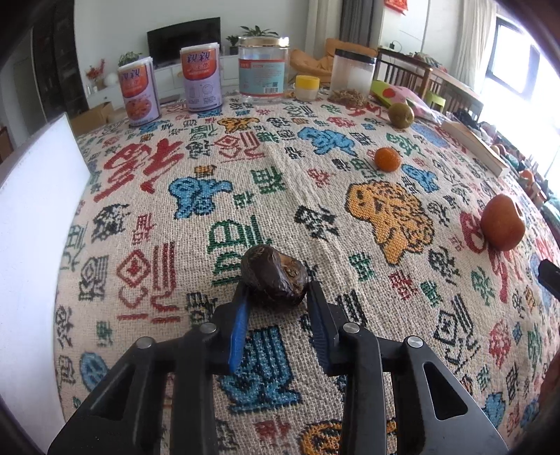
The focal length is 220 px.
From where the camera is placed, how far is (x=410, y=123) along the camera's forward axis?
0.983 feet

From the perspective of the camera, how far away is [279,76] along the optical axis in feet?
0.951

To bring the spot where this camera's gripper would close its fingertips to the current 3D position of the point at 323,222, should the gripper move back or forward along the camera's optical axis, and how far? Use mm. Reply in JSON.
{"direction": "forward", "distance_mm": 36}

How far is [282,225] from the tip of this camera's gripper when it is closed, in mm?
51

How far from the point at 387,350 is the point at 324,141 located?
9.45 inches

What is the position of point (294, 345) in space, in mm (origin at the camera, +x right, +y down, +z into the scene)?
(9, 64, 109)

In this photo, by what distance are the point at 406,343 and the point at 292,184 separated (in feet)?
0.509

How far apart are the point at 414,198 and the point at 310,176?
11.5cm

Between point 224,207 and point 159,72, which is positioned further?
point 159,72

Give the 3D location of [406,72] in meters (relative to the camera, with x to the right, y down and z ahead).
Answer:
(1.200, -1.474, 1.317)

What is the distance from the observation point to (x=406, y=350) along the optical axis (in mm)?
62

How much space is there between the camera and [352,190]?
7.56 inches

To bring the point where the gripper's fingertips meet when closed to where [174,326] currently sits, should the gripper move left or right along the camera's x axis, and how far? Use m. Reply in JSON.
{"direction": "left", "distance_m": 0.062}

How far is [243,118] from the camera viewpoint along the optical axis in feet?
0.941

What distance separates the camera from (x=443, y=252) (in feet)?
0.500

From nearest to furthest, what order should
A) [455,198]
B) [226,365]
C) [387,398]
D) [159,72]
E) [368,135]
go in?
[226,365], [387,398], [455,198], [368,135], [159,72]

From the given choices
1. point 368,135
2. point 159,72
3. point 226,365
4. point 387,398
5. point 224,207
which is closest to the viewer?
point 226,365

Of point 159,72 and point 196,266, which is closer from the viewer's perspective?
point 196,266

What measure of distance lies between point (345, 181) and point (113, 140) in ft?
1.201

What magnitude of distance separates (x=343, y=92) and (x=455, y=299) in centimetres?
39.7

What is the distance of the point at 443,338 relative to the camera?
0.105m

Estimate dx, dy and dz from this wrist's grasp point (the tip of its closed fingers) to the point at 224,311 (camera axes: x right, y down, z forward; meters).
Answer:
(-0.023, 0.001, -0.041)

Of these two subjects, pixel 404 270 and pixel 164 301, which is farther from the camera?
pixel 404 270

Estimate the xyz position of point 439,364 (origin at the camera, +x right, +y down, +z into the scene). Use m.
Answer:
(0.059, 0.048, 0.050)

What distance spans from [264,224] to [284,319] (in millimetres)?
73

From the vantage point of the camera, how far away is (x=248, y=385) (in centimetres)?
9.3

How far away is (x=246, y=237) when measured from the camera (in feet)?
0.506
